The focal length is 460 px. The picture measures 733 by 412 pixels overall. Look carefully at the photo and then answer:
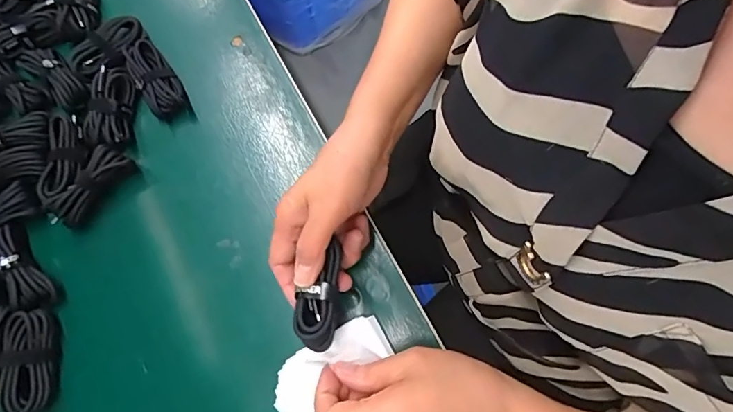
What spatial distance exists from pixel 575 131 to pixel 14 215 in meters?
0.436

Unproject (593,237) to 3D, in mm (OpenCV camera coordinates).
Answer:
(106, 14, 221)

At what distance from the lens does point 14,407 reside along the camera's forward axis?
34.4cm

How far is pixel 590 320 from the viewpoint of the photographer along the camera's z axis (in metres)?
0.243

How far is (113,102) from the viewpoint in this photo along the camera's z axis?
0.401 meters

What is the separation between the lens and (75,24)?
0.425 meters

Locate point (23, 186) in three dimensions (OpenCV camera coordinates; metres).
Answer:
(-0.301, -0.018, 0.392)

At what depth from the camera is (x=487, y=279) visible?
374mm

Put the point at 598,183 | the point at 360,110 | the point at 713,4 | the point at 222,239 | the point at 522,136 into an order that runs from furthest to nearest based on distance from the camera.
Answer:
the point at 222,239 > the point at 360,110 > the point at 522,136 > the point at 598,183 > the point at 713,4

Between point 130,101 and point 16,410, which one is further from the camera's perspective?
point 130,101

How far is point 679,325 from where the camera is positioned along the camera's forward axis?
206mm

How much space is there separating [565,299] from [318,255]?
153mm

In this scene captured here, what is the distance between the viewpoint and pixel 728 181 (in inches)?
6.87

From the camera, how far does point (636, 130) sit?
0.198m

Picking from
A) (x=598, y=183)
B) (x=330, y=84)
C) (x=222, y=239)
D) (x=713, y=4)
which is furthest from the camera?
(x=330, y=84)

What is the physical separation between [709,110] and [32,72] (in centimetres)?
51.7

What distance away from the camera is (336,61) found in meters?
1.347

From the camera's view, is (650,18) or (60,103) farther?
(60,103)

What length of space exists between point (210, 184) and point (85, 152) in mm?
116

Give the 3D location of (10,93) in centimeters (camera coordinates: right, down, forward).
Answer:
(-33.0, -10.5, 40.8)

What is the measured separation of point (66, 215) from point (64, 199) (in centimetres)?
1.4

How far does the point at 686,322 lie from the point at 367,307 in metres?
0.220

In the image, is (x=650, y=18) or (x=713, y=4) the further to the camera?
(x=650, y=18)
